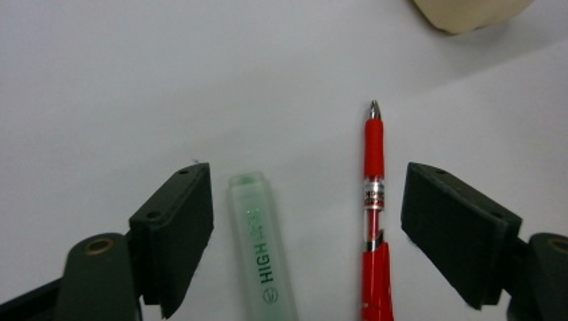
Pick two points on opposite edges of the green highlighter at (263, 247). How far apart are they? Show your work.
Real size ≈ 2.4 cm
Endpoints: (237, 253), (282, 244)
Apparent size = sqrt((282 - 237)^2 + (253 - 244)^2) = 46 px
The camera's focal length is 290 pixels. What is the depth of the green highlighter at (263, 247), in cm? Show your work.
Depth = focal length * real size / apparent size = 290 * 2.4 / 46 = 15.1 cm
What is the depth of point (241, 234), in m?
0.153
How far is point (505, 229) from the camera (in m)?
0.065
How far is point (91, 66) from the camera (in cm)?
19.7
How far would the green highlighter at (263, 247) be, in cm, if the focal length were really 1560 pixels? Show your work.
Depth = focal length * real size / apparent size = 1560 * 2.4 / 46 = 81.4 cm
